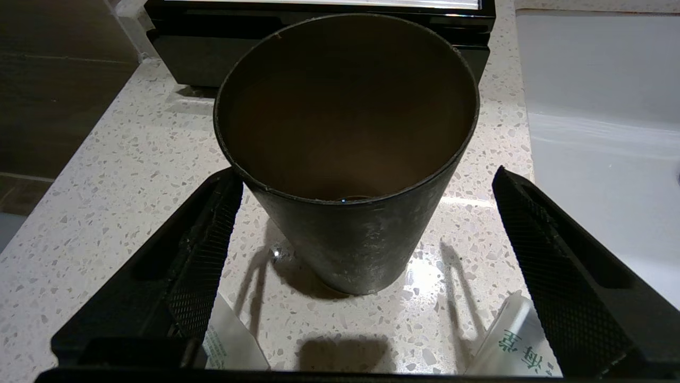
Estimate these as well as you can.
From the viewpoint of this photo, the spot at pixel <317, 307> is 177 mm away.
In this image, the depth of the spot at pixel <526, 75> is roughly 370 mm.
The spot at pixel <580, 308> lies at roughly 74 mm from the camera.
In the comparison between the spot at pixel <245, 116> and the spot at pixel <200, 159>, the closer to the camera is the spot at pixel <245, 116>.
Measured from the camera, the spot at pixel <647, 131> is 379 mm away.
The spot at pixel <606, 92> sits 365 mm from the camera.
